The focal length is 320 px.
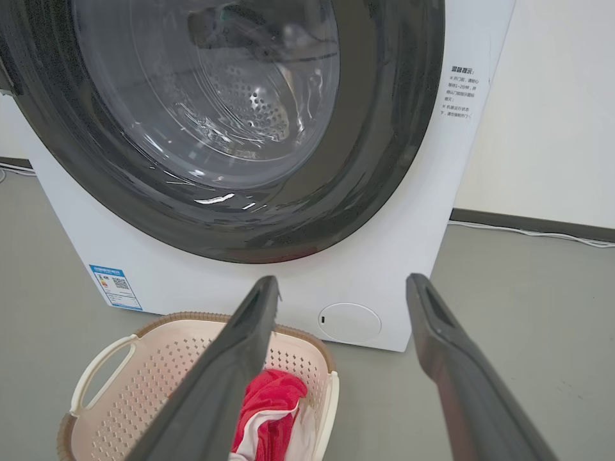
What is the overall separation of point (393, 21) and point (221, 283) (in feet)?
1.65

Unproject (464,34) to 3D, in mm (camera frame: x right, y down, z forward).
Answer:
(159, -201, 318)

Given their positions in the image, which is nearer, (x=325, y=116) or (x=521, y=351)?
(x=325, y=116)

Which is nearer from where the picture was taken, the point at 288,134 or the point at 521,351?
the point at 288,134

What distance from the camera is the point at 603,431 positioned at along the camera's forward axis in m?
0.49

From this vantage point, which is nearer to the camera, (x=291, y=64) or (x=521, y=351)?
(x=291, y=64)

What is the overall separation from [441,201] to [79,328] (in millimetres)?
777

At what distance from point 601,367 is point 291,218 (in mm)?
754

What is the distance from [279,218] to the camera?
1.496ft

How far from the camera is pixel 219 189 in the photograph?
1.589 feet

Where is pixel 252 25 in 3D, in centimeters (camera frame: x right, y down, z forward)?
(-6.6, -24.6, 39.9)

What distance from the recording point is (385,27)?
31.1cm

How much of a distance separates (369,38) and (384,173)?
140 millimetres

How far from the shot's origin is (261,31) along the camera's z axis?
40.0 cm

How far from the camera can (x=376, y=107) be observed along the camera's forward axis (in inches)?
13.74

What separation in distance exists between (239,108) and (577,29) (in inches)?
31.96

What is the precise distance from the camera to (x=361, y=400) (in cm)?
56.1

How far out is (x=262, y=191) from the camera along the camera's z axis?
45.8 cm

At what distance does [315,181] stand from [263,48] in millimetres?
174

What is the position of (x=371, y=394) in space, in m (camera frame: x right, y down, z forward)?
(0.122, 0.315, 0.572)

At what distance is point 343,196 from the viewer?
1.349 ft
